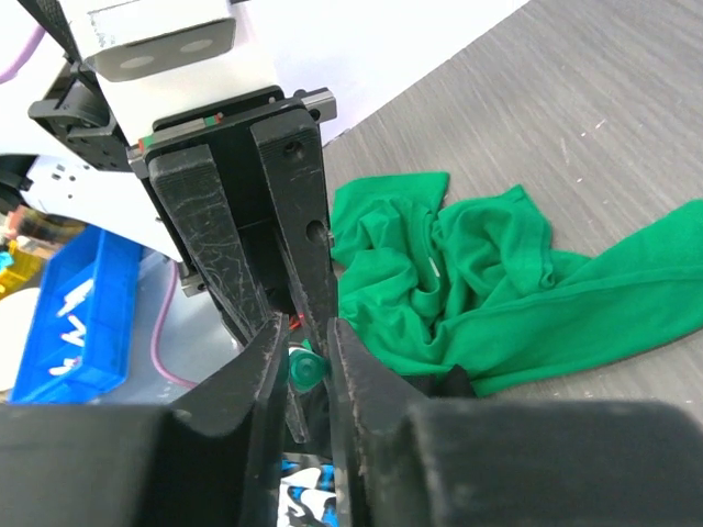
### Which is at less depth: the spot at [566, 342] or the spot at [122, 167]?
The spot at [122, 167]

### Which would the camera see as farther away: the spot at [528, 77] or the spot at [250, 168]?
The spot at [528, 77]

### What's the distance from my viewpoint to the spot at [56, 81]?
~281 mm

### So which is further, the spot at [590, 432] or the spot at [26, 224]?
The spot at [26, 224]

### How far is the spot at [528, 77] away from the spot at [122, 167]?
~474 mm

